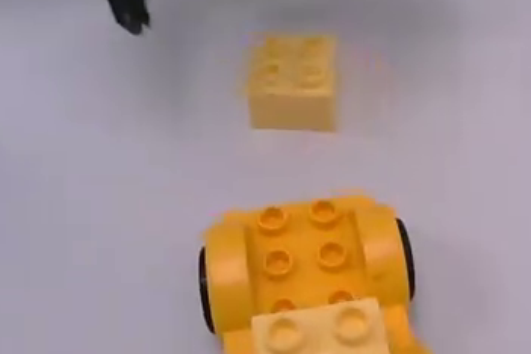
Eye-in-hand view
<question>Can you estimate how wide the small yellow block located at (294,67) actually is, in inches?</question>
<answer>Around 1.3 inches, I'd say.</answer>
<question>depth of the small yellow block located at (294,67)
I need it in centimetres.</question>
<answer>Estimated at 23.0 centimetres.</answer>
